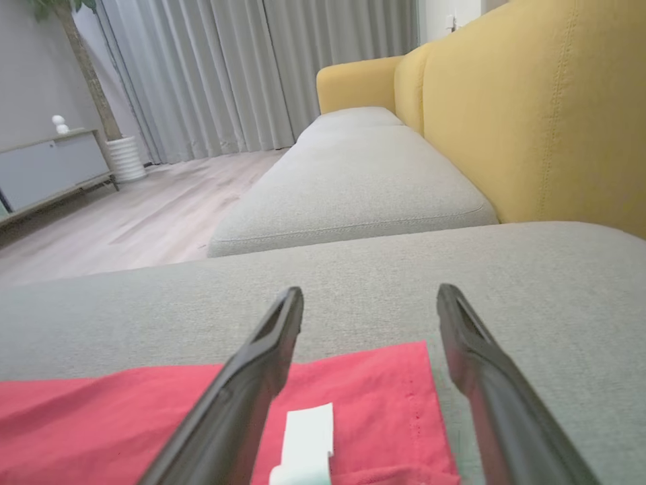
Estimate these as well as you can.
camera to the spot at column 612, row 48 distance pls 39.1 cm
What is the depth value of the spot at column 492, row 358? 7.4 cm
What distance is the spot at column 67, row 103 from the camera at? 290.7 cm
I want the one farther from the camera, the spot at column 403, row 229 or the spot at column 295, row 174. the spot at column 295, row 174
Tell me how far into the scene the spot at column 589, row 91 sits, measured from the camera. 41.6 cm
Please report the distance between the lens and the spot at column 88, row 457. 17.9 cm
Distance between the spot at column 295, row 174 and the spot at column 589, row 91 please 59.3 cm
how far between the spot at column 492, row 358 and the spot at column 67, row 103 367.6 cm
